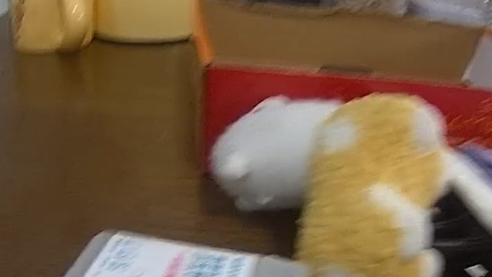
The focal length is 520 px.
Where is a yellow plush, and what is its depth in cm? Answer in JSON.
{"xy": [379, 157], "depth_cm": 21.1}
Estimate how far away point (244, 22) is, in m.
0.506
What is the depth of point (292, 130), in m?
0.252
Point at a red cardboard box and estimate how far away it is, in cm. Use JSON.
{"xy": [260, 51], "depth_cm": 52.3}
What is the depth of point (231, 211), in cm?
29.2
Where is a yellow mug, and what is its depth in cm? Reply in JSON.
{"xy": [49, 4], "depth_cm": 49.7}
